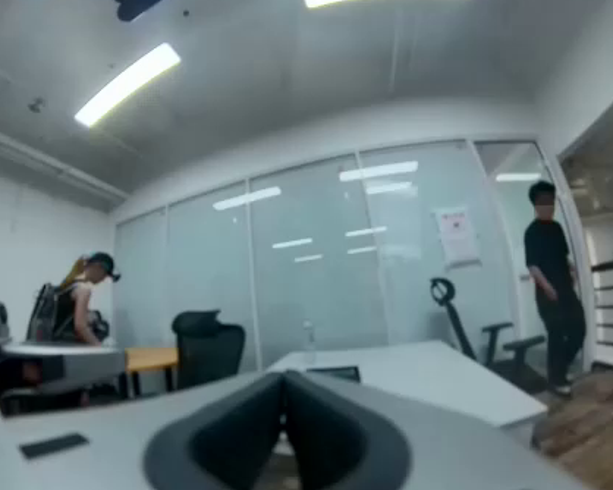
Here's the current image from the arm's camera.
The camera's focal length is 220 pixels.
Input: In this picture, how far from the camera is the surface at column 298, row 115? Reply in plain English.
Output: Around 2.22 m.
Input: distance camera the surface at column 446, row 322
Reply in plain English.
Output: Roughly 1.49 m.
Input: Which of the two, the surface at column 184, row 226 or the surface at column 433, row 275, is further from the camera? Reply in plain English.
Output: I'd go with the surface at column 184, row 226.
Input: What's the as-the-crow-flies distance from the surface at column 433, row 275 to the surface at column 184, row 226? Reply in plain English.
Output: Estimated: 2.45 m.
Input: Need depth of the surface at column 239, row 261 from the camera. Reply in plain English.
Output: I'd estimate 1.97 m.
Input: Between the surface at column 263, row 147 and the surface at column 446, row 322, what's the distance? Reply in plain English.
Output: About 2.32 m, straight-line.
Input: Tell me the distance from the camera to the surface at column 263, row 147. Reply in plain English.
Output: That's 2.22 m.
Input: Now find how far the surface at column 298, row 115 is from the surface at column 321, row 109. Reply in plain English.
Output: Somewhere around 0.26 m.
